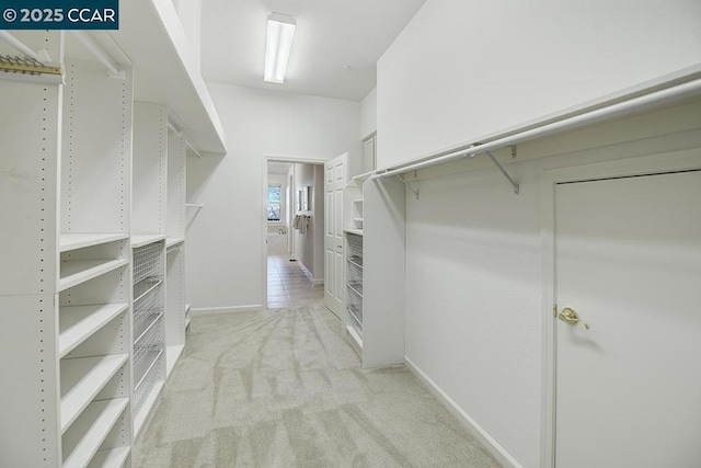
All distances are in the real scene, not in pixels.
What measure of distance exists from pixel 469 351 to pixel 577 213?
1.12 m

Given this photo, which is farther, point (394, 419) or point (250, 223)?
point (250, 223)

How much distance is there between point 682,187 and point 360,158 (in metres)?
4.24

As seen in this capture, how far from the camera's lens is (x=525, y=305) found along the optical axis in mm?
1614

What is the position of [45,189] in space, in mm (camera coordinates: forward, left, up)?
(1024, 983, 145)

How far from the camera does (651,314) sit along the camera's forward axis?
110 cm

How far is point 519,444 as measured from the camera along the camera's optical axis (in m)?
1.64

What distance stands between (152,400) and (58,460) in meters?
1.29

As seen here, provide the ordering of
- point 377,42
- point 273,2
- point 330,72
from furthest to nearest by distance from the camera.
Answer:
point 330,72
point 377,42
point 273,2

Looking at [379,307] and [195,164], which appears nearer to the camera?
[379,307]

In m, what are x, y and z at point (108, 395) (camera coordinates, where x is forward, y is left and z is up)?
(1.71, 1.30, -0.87)

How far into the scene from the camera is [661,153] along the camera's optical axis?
3.42ft

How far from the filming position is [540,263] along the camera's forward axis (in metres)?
1.51

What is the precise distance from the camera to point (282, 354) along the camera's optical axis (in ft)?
10.3

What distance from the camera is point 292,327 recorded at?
12.9ft

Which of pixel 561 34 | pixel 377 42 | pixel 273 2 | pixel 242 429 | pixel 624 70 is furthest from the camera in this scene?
pixel 377 42

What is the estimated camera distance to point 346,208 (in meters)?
3.79

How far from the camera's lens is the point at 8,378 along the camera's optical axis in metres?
1.00

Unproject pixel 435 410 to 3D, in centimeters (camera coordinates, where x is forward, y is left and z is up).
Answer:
(225, -60, -125)

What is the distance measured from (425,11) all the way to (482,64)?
1.09 metres

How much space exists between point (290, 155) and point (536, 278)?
3.87 metres

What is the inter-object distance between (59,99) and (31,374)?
2.96 feet

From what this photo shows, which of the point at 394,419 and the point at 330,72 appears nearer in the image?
the point at 394,419
